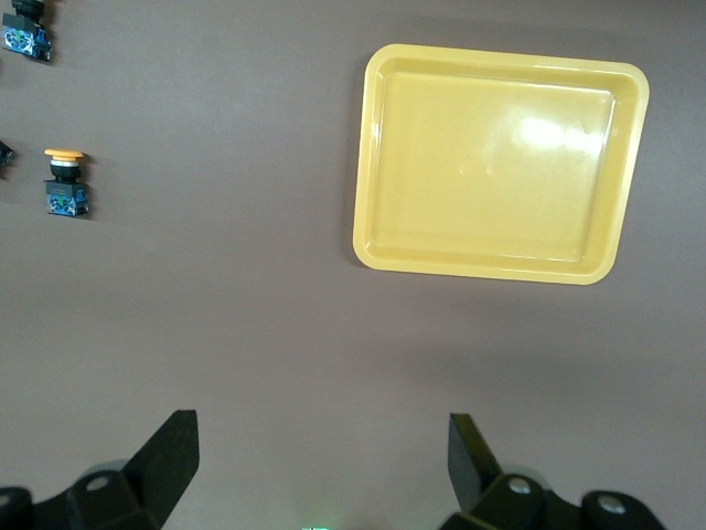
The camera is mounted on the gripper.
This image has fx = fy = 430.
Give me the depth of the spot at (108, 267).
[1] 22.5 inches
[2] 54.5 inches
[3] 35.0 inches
1
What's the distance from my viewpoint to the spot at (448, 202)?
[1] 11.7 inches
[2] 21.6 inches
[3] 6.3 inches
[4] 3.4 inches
2
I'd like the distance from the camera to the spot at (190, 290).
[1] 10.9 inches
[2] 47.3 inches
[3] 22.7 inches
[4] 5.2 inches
3
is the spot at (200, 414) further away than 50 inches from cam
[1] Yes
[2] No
2
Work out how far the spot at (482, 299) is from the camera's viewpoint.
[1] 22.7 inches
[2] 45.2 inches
1
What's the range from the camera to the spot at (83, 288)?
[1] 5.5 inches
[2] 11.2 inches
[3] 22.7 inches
3
